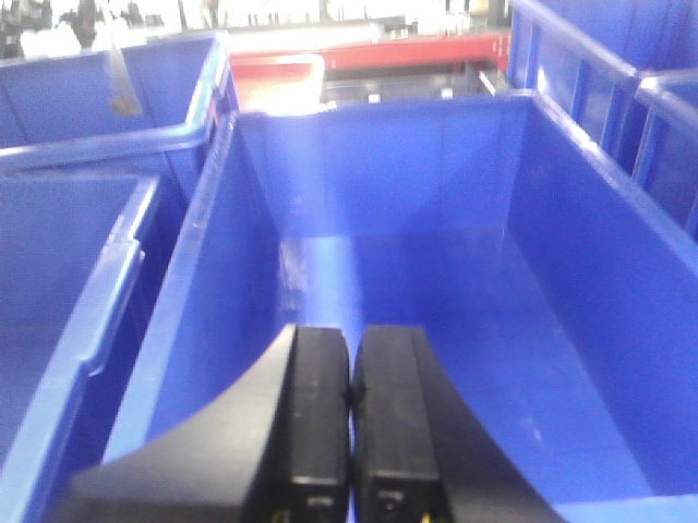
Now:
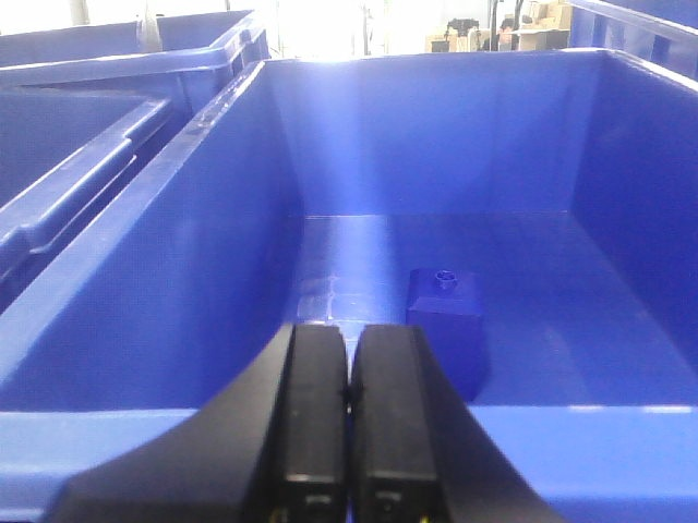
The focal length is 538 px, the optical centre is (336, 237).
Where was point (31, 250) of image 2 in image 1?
[90, 373]
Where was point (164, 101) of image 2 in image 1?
[154, 181]
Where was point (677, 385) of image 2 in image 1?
[580, 393]
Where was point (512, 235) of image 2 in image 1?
[458, 254]
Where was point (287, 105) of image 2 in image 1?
[257, 151]
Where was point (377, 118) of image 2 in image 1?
[338, 158]
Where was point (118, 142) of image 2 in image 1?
[128, 245]
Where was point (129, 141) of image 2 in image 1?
[137, 242]
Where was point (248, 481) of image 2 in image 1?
on the gripper
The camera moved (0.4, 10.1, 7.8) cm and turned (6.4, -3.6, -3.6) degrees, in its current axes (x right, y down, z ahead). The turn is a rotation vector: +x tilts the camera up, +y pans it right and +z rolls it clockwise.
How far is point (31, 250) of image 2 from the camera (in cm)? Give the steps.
Match in image 1: (90, 373)
Lens distortion: small
Corrected for the turn = (90, 373) rotated by (-6.4, 3.6, 3.6) degrees = (113, 419)
Parallax in y = 419 - 250 = 169 px
Pixels from centre = 419 - 237 = 182 px
Depth = (focal length * move down - pixels from centre * move ahead) / parallax = (538 * 10.1 - 182 * 7.8) / 169 = (5433.8 - 1419.6) / 169 = 4014.2 / 169 = 23.8 cm
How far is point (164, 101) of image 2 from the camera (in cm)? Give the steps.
Match in image 1: (154, 181)
Lens distortion: small
Corrected for the turn = (154, 181) rotated by (-6.4, 3.6, 3.6) degrees = (194, 232)
Parallax in y = 232 - 101 = 131 px
Pixels from centre = 232 - 237 = -5 px
Depth = (focal length * move down - pixels from centre * move ahead) / parallax = (538 * 10.1 - (-5) * 7.8) / 131 = (5433.8 - (-39)) / 131 = 5472.8 / 131 = 41.8 cm
